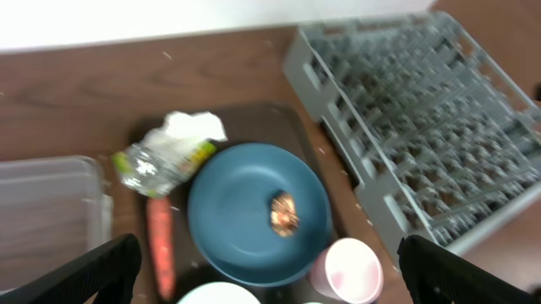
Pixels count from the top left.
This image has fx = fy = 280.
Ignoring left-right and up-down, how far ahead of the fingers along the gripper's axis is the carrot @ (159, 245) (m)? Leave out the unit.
0.192
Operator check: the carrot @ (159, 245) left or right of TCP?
left
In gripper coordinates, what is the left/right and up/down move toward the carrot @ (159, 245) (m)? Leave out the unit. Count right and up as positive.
[-0.145, -0.190]
